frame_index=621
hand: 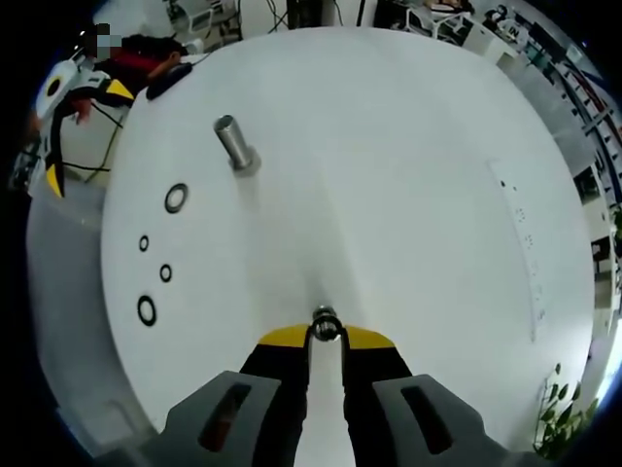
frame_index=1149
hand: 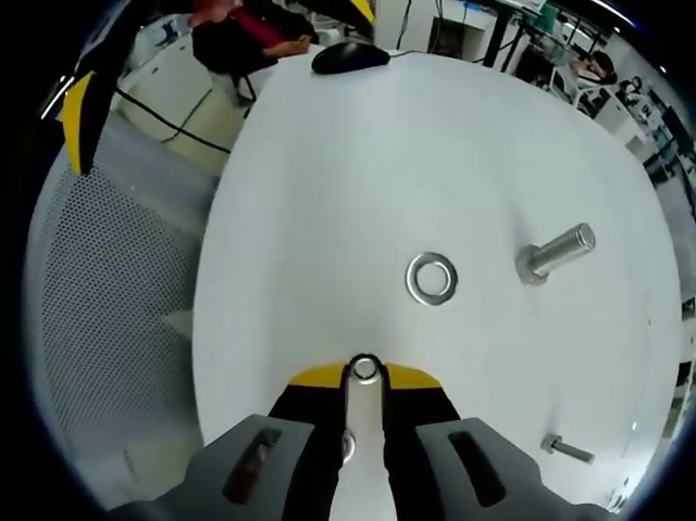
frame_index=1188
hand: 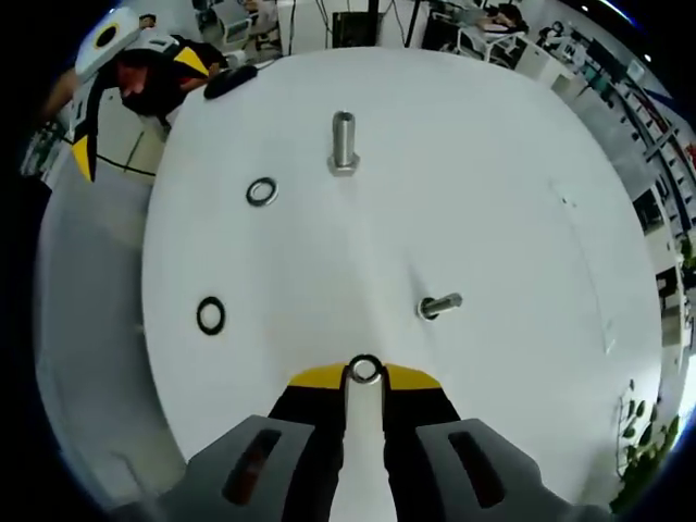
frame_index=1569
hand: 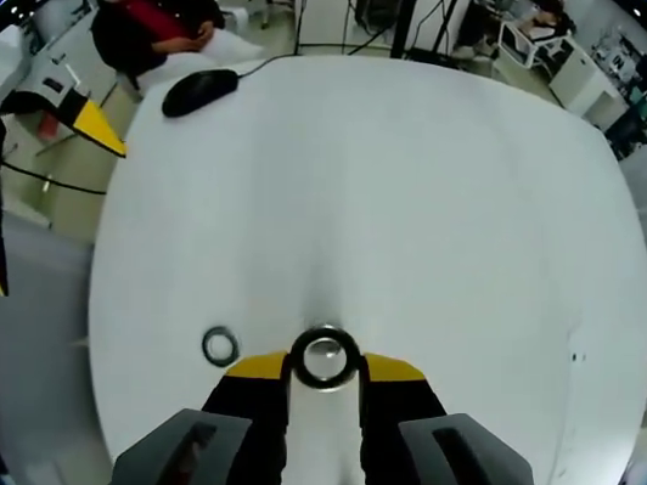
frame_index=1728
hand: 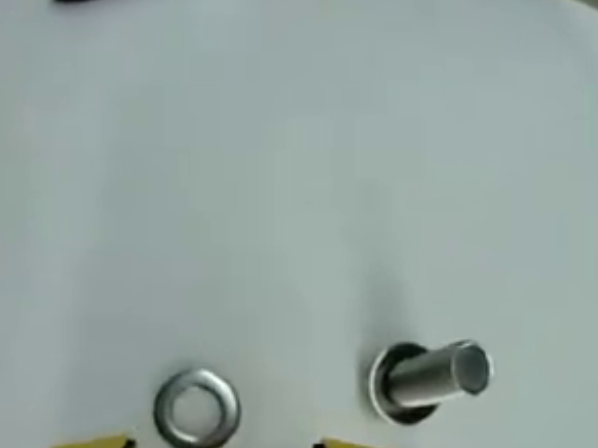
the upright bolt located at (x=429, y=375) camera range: 136mm
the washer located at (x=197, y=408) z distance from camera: 163mm
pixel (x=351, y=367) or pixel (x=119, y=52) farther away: pixel (x=119, y=52)
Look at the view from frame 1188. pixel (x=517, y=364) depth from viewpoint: 172mm
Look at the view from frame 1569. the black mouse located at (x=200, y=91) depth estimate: 258mm
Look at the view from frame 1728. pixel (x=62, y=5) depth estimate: 257mm
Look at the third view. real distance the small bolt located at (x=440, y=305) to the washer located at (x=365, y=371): 68mm
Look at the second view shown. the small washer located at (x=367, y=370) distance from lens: 125mm
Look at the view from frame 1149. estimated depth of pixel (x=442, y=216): 155mm
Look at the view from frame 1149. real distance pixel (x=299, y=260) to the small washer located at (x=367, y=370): 82mm
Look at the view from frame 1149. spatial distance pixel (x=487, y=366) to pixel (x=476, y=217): 107mm
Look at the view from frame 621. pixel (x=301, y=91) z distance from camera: 221mm
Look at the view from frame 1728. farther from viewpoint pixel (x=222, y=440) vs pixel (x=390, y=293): pixel (x=390, y=293)
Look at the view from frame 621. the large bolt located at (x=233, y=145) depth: 149mm
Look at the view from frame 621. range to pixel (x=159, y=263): 169mm
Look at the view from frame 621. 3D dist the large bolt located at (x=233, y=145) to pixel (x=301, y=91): 144mm
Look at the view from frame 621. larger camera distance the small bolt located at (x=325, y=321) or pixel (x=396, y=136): pixel (x=396, y=136)
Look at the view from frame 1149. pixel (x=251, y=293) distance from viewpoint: 143mm
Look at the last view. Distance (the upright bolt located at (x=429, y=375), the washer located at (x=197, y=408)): 93mm
